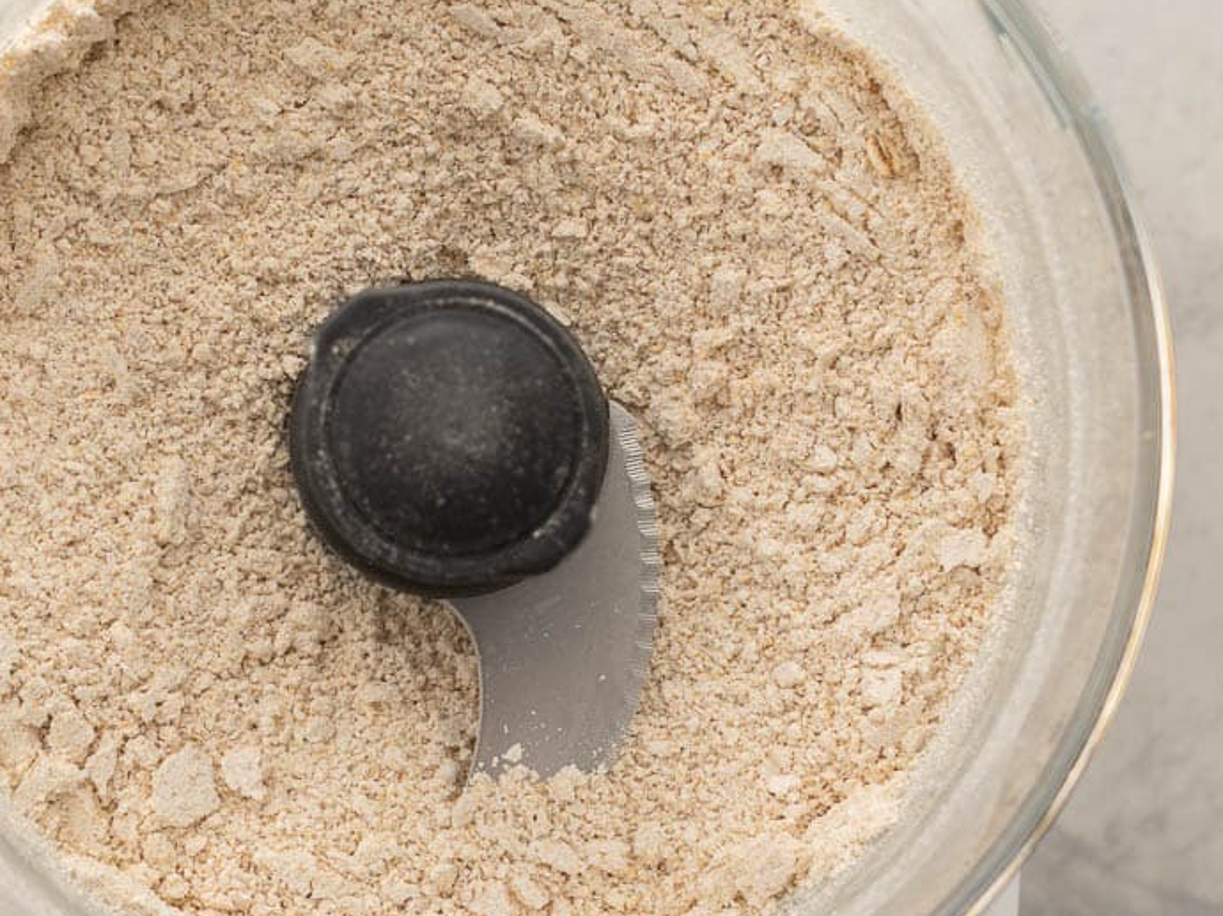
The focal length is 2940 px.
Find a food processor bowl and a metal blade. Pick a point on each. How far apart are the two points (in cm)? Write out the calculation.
Food processor bowl: pixel (1025, 231), depth ≈ 45.0 cm
Metal blade: pixel (571, 635), depth ≈ 45.7 cm
Offset across the image ≈ 9.3 cm
Depth offset = 45.7 - 45.0 = 0.7 cm
Distance = √(offset across the image² + depth offset²) = √(9.3² + 0.7²) = 9.3 cm
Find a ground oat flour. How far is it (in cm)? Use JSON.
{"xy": [206, 316], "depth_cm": 44.9}
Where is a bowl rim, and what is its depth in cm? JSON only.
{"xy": [1032, 55], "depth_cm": 43.7}
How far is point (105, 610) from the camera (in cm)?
44.6
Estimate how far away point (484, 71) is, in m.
0.448
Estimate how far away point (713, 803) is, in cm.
45.0
